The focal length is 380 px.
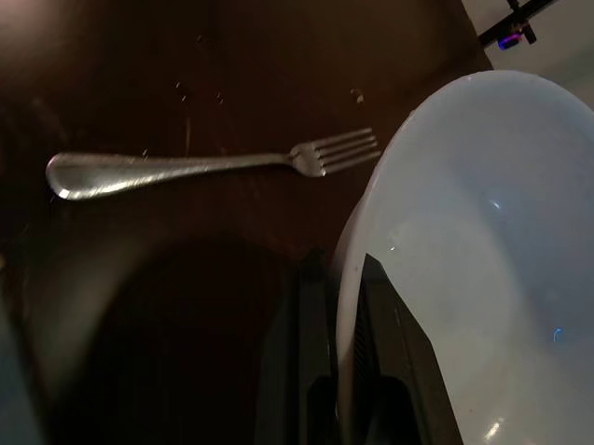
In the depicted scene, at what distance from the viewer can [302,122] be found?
0.787 ft

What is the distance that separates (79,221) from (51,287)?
0.087ft

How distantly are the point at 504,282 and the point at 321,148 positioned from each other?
0.134m

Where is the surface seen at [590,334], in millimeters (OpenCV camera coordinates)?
(114, 43, 146)

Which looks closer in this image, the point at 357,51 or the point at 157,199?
the point at 157,199

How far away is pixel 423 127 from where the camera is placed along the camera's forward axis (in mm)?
95

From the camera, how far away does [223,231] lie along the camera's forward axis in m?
0.183

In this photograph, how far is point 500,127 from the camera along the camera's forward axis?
126 millimetres

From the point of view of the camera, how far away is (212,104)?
200mm

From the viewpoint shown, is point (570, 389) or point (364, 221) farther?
point (570, 389)

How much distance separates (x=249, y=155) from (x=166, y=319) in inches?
3.70

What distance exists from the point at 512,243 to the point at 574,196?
2.8 centimetres

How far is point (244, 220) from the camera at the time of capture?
19.3 centimetres

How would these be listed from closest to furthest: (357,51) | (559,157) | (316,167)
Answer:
1. (559,157)
2. (316,167)
3. (357,51)

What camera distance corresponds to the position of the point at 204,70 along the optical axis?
0.206 meters

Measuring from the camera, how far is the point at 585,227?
0.144 metres

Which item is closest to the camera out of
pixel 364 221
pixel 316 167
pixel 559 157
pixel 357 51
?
pixel 364 221

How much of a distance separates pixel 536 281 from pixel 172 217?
0.158 meters

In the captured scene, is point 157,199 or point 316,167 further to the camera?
point 316,167

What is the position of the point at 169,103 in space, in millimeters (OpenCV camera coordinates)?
(-63, -59, 185)

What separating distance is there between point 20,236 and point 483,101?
0.158 m

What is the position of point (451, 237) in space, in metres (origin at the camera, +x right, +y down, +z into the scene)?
(0.059, 0.006, 0.144)

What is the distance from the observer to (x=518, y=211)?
152 millimetres
